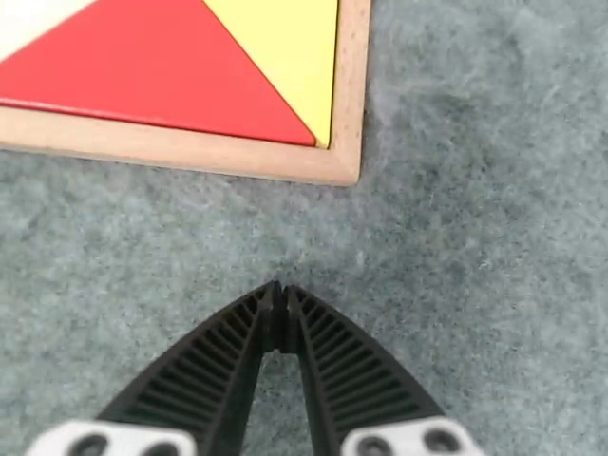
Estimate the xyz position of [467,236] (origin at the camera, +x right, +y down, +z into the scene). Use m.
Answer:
(0.055, 0.003, 0.152)

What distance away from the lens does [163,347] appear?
0.129 m

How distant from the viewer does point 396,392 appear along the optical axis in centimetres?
8.6

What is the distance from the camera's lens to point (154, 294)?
130 millimetres

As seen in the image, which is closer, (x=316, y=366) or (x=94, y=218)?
(x=316, y=366)

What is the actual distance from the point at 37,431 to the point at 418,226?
5.17 inches

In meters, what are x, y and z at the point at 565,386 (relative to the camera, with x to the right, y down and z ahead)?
(0.092, 0.057, 0.156)

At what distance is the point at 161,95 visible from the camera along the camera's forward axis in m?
0.123

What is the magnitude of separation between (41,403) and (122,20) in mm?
111

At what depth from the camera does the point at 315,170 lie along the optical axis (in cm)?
13.4

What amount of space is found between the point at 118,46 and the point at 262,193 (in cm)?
5.8

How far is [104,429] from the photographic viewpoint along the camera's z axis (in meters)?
0.072

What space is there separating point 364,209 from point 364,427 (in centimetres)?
7.9

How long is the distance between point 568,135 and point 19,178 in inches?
7.36

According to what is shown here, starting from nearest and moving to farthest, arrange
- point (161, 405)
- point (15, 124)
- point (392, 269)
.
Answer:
point (161, 405), point (15, 124), point (392, 269)

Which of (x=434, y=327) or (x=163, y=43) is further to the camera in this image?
(x=434, y=327)

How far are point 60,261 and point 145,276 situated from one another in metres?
0.024

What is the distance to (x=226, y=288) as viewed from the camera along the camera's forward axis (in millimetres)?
134

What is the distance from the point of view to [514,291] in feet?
0.505

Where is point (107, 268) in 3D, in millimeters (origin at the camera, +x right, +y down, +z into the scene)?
(-60, 12, 127)

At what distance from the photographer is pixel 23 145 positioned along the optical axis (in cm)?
11.6

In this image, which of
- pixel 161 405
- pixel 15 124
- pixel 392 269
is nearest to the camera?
pixel 161 405
